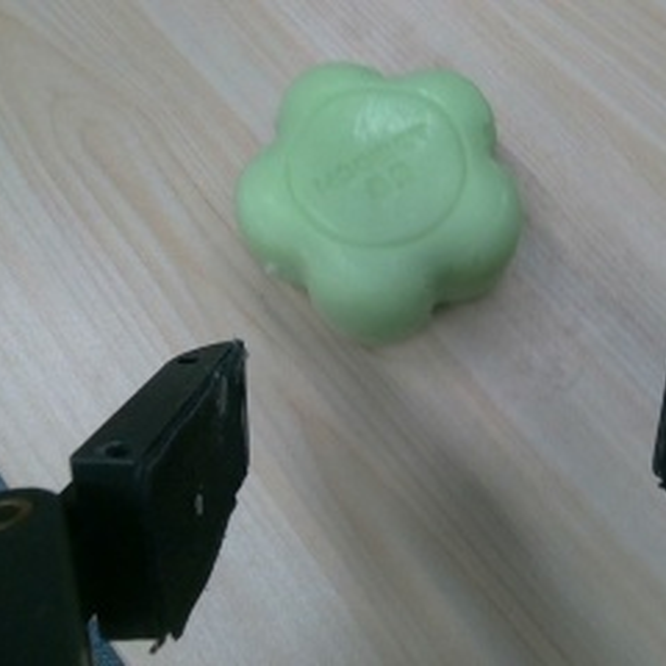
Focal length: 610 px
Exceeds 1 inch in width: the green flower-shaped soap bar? Yes
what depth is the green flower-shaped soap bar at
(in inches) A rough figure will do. About 5 inches
